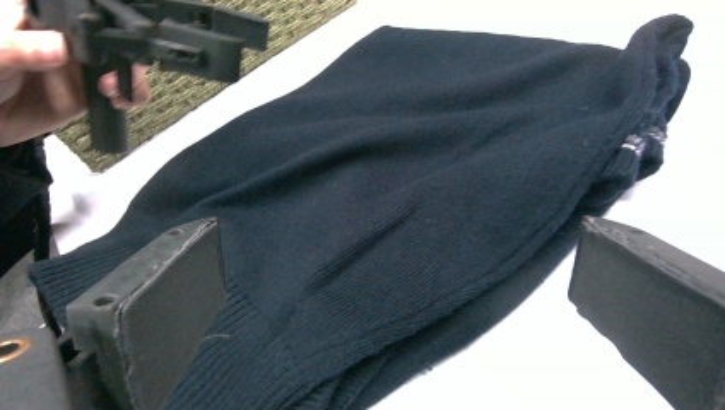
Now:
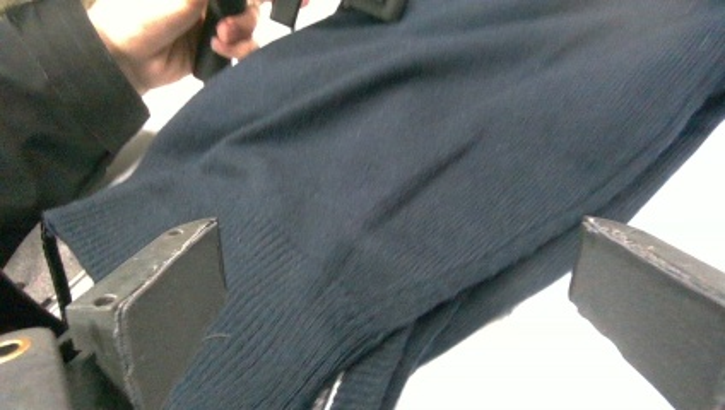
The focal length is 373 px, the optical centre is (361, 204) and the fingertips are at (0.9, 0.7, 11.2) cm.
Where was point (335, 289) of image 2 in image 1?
[277, 344]
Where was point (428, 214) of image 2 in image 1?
[362, 279]
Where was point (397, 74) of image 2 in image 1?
[350, 151]
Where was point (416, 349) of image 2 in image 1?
[343, 399]
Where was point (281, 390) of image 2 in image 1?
out of view
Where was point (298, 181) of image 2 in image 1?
[260, 244]
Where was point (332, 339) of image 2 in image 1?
[270, 388]
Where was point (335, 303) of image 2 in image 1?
[275, 357]
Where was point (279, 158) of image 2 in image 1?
[245, 221]
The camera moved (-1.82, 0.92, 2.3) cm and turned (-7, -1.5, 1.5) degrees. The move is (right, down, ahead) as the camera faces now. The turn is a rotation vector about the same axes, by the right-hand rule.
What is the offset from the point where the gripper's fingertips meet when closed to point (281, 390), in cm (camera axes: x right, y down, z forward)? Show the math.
Match in image 1: out of view, so can't triangulate
Depth ≈ 12.9 cm
Right of the camera = (x − centre x) × depth / focal length = (281 − 361) × 12.9 / 373 = -2.8 cm
Down from the camera = (y − centre y) × depth / focal length = (390 − 204) × 12.9 / 373 = 6.4 cm
Offset = (right, down, depth) − fingertips = (-2.8, 6.4, 12.9) − (0.9, 0.7, 11.2) = (-3.7, 5.7, 1.7) cm
Between the fingers? no
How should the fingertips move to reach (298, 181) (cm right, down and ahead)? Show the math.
Match in image 1: (260, 244)
Lens distortion: small
Without the rotation = (260, 244) rotated by (7, 1.5, -1.5) degrees = (271, 201)
Disparity in x = 271 − 298 = -27 px
Pixels from centre = 271 − 361 = -90 px
Depth = (focal length × move right − pixels from centre × move ahead) / disparity = (373 × (-1.82) − (-90) × 2.3) / (-27) = (-678.86 − (-207)) / (-27) = -471.86 / (-27) = 17.5 cm
Right of the camera = (x − centre x) × depth / focal length = (298 − 361) × 17.5 / 373 = -3.0 cm
Down from the camera = (y − centre y) × depth / focal length = (181 − 204) × 17.5 / 373 = -1.1 cm
Offset = (right, down, depth) − fingertips = (-3.0, -1.1, 17.5) − (0.9, 0.7, 11.2) = (-3.9, -1.8, 6.3) cm
Between the fingers? no
